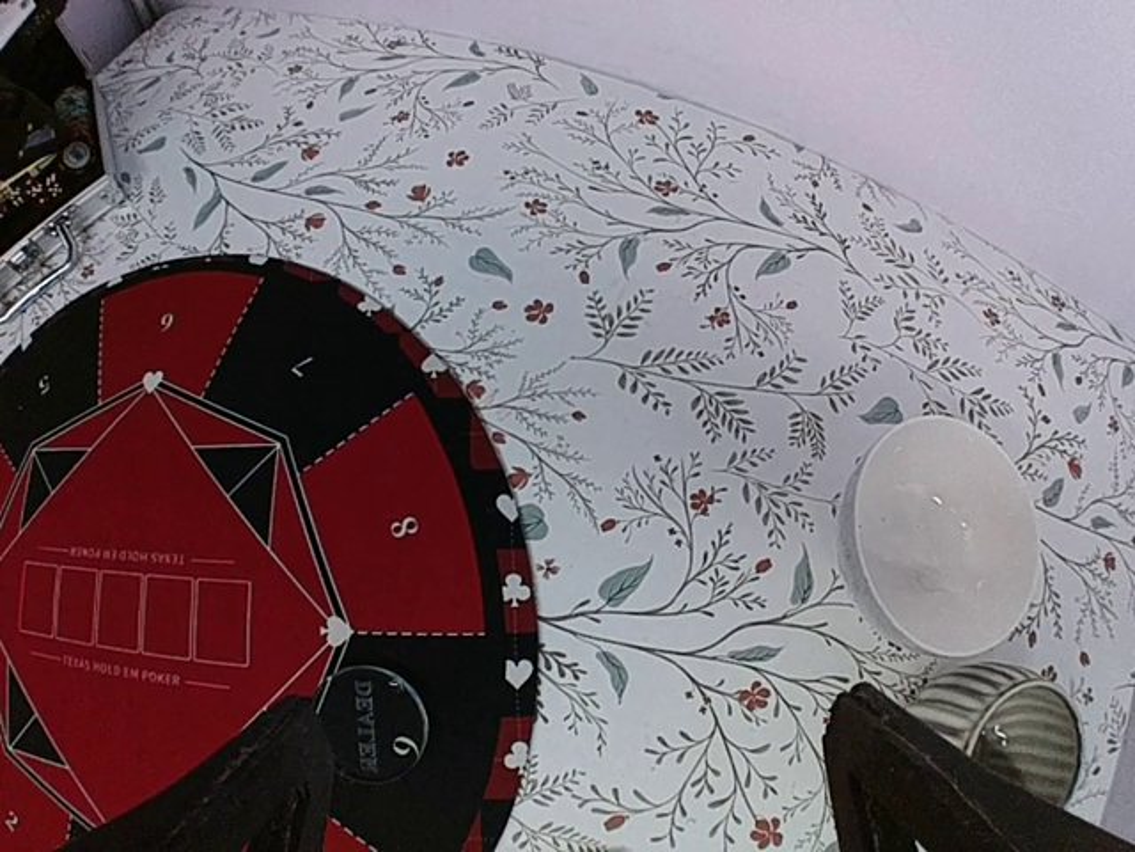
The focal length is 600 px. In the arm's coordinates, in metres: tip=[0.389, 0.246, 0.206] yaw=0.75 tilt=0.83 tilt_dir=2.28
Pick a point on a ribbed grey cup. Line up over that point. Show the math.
Ribbed grey cup: at (983, 719)
Spot straight below the gripper: (559, 684)
Offset right in the picture ≈ 0.184 m
Offset up in the picture ≈ -0.035 m
Picture right, in the arm's axes = (cos(yaw), sin(yaw)) = (cos(0.75), sin(0.75)) = (0.732, 0.682)
Picture up, in the arm's axes = (-sin(yaw), cos(yaw)) = (-0.682, 0.732)
Move = offset right · picture right + offset up · picture up = 0.184 · (0.732, 0.682) + (-0.035) · (-0.682, 0.732) = (0.159, 0.100) m
New position = tip + move = (0.389, 0.246) + (0.159, 0.100) = (0.548, 0.346) m
Length of the move = √(0.159² + 0.100²) = 0.188 m
Lined up to begin with (within 0.02 m)? 0.188 ≥ 0.02, so no
